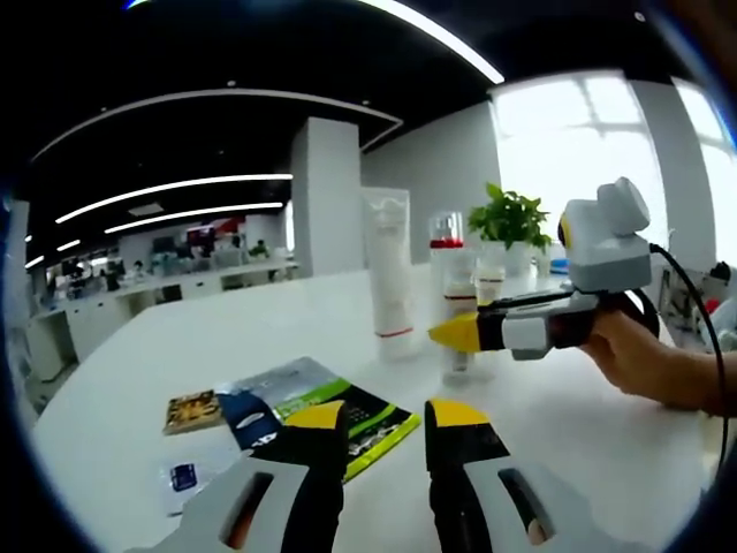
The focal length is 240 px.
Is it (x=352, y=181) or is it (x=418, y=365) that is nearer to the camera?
(x=418, y=365)

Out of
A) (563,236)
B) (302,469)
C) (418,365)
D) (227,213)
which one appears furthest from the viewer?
(227,213)

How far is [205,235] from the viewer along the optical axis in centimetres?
390.3

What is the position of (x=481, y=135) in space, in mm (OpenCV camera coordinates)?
(1131, -1745, 2157)

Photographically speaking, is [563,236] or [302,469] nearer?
[302,469]

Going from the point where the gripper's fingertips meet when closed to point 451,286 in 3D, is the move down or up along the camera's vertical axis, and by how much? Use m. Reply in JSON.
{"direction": "up", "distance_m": 0.055}

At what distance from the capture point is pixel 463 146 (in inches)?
93.77

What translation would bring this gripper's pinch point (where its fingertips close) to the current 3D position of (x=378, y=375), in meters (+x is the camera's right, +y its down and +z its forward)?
(0.000, 0.034, 0.114)

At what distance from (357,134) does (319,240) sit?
156.5cm

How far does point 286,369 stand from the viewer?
9.60 inches

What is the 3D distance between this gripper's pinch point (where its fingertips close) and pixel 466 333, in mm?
81

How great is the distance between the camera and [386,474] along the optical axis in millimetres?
117

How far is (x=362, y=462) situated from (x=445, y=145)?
3.214 metres

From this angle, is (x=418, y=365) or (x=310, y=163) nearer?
(x=418, y=365)

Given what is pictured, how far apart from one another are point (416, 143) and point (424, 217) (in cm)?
108.9

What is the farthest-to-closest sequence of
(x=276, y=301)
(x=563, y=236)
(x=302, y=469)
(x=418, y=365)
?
(x=276, y=301)
(x=418, y=365)
(x=563, y=236)
(x=302, y=469)

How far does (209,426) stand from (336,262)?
2.775 meters

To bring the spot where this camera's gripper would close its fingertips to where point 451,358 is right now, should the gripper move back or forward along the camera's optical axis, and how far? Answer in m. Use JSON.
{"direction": "forward", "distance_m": 0.082}

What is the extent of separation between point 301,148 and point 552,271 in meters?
3.018

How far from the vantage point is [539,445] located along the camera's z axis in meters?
0.115

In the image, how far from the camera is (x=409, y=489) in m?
0.104

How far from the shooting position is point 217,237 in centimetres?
403.7

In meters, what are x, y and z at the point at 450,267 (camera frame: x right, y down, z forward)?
(0.056, -0.019, 0.190)

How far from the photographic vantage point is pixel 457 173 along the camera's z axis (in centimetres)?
253.6

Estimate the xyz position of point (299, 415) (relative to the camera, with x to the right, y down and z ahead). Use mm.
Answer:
(-35, 53, 91)

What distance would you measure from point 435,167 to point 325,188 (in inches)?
55.02

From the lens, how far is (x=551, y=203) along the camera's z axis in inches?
71.17
